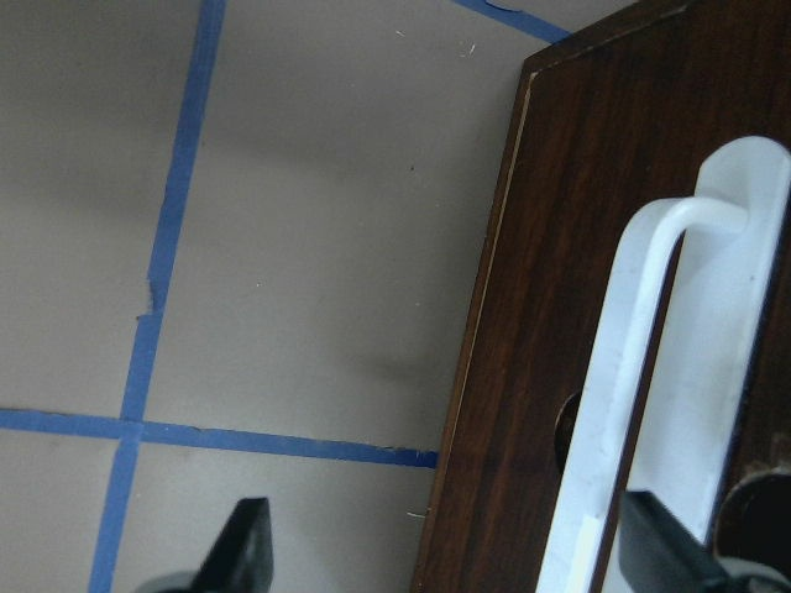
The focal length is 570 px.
In the wrist camera image, the vertical offset of the white handle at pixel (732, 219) from the gripper's pointing line is 80 millimeters up.
